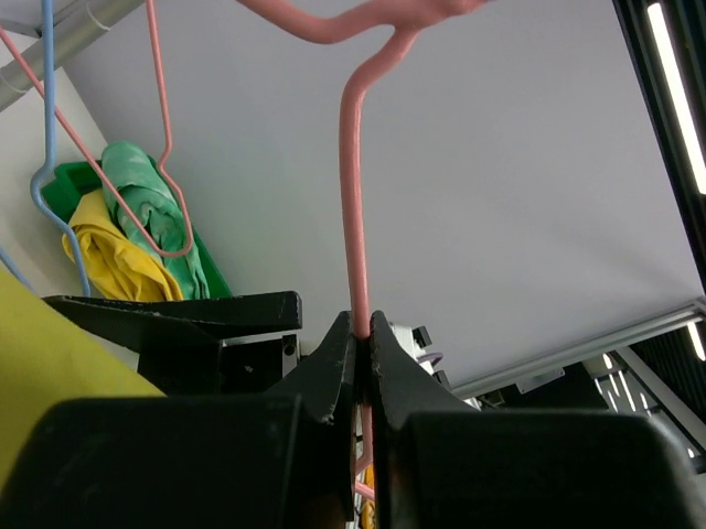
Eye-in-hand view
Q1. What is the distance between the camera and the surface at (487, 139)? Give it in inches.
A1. roughly 31.6 inches

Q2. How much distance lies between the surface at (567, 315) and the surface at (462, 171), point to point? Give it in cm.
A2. roughly 37.8 centimetres

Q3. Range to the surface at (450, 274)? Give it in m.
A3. roughly 0.892 metres

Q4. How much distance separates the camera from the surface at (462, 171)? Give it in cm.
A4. roughly 82.6 centimetres

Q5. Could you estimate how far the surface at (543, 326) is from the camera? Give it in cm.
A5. roughly 90.9 centimetres

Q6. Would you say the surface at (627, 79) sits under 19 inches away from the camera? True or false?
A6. false

